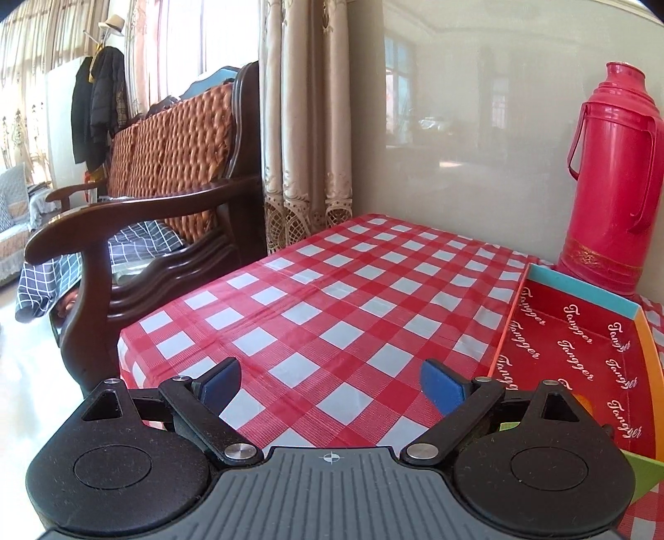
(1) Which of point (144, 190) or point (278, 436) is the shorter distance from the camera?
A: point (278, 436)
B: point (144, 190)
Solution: A
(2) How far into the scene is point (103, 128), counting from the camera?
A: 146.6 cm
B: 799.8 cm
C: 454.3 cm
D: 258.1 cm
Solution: A
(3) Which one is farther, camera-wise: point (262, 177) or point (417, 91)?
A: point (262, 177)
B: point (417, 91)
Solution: A
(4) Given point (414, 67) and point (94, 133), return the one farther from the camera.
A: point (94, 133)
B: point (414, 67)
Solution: A
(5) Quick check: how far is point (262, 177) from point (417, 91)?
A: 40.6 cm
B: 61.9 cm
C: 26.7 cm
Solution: A
